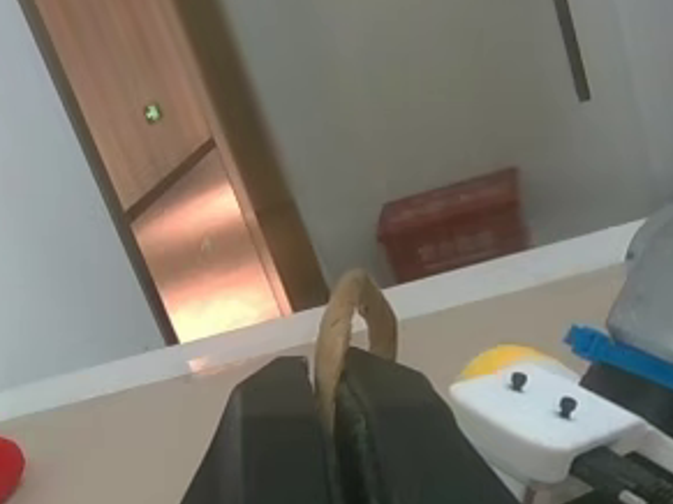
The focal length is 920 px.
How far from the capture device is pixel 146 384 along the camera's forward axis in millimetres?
821

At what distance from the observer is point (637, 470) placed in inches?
11.68

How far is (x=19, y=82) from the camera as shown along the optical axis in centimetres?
112.0

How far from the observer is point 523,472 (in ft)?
0.98

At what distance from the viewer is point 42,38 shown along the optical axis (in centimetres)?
119.8

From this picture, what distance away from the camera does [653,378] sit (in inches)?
12.63

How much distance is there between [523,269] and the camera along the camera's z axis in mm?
771

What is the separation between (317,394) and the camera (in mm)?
85

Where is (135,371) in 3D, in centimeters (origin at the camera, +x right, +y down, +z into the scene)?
(-19.3, 11.4, 86.2)

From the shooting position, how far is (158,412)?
29.61 inches
